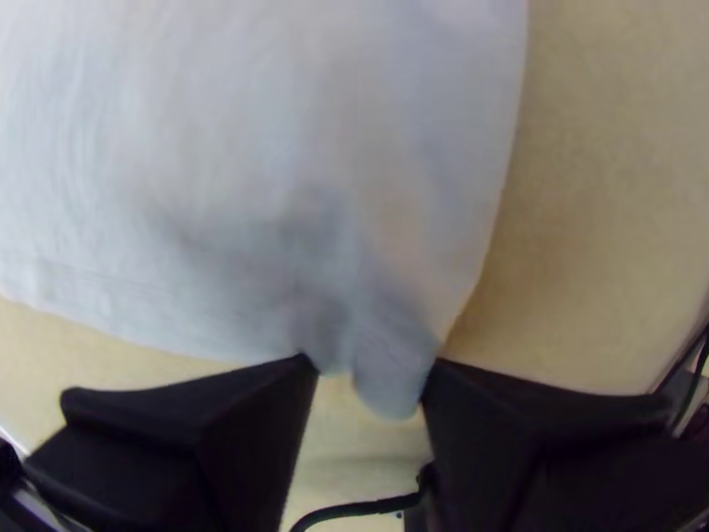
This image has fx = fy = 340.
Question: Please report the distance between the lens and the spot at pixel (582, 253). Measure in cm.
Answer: 9.6

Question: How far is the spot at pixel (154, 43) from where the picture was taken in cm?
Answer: 7.6

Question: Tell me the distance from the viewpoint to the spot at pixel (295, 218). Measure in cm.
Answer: 9.6

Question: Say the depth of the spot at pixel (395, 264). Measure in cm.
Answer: 9.5

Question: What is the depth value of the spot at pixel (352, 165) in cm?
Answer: 8.8

